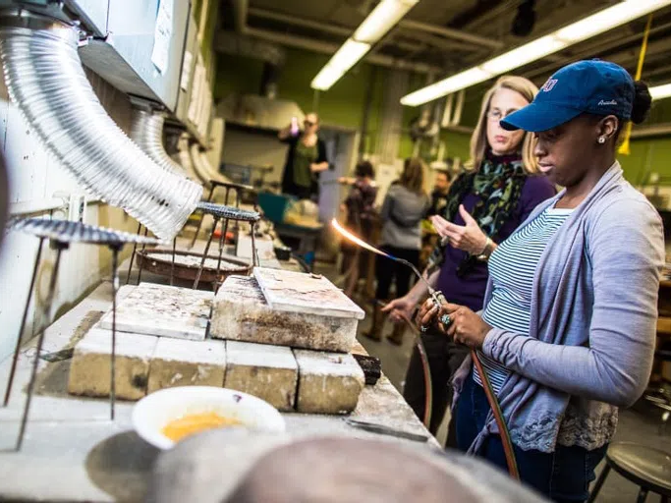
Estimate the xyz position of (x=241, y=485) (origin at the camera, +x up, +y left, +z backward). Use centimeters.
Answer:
(-24, 10, -48)

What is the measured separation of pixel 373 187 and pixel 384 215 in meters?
0.79

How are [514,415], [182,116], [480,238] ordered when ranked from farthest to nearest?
[182,116] > [480,238] > [514,415]

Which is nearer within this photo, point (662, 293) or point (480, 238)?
point (480, 238)

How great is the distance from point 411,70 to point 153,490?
8664 millimetres

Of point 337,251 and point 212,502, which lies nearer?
point 212,502

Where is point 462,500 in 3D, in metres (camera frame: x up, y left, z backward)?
(-0.25, -0.13, -0.47)

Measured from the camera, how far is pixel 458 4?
605 cm

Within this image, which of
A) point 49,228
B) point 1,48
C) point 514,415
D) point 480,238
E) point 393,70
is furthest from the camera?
point 393,70

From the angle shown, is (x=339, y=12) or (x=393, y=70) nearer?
(x=339, y=12)

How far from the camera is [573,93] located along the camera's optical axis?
1038 mm

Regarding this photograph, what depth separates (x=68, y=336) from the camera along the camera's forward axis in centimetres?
113

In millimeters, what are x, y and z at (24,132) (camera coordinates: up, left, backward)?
(271, 706, -1054)

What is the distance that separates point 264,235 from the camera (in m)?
3.00

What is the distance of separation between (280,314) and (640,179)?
937cm

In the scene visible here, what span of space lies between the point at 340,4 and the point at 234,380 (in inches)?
265

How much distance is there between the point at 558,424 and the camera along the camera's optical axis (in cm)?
105

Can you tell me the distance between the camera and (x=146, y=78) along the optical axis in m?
1.66

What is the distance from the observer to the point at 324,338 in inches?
40.5

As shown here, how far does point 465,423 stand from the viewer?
1.41 meters

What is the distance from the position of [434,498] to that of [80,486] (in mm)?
464

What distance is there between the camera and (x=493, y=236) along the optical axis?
169 centimetres

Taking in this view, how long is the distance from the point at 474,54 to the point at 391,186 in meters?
3.92
